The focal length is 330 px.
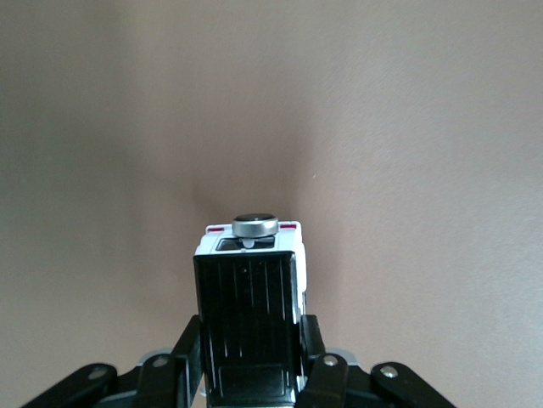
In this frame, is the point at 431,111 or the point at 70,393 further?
the point at 431,111

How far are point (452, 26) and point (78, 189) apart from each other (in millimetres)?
231

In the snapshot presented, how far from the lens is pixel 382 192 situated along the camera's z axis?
187 millimetres

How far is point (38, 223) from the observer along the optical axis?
0.208m

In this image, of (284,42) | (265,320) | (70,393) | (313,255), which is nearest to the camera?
(70,393)

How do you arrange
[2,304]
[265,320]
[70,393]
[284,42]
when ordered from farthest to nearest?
1. [2,304]
2. [284,42]
3. [265,320]
4. [70,393]

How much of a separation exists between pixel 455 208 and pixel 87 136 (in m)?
0.218

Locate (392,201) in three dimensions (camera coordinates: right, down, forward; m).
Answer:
(0.068, -0.004, 0.188)

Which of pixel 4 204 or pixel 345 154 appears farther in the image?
pixel 4 204

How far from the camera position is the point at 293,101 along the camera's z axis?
0.182 metres

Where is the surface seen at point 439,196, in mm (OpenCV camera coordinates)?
(94, -6, 185)

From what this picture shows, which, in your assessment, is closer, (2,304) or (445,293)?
(445,293)

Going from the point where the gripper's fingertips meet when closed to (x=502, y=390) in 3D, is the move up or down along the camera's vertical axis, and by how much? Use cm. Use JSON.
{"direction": "down", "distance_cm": 5.2}

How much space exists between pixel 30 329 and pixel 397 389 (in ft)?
0.796

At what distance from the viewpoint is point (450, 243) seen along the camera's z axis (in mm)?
190

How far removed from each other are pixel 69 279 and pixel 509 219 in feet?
0.894

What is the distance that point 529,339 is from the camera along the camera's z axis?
197 millimetres

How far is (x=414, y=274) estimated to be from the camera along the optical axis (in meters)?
0.195

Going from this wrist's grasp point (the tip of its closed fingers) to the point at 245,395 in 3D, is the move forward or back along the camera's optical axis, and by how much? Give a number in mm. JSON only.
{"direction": "back", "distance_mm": 37}

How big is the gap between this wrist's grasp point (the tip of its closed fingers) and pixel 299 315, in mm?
42

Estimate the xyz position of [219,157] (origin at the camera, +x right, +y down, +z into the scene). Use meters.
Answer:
(-0.032, -0.029, 0.191)

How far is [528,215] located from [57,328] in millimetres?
304

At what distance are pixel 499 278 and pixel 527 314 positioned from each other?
0.029 meters

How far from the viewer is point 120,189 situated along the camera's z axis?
19.9 cm

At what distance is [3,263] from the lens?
8.49 inches

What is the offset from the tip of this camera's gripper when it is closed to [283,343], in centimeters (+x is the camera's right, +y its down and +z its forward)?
(1.4, -1.0, -3.8)

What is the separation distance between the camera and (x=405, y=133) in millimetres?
180
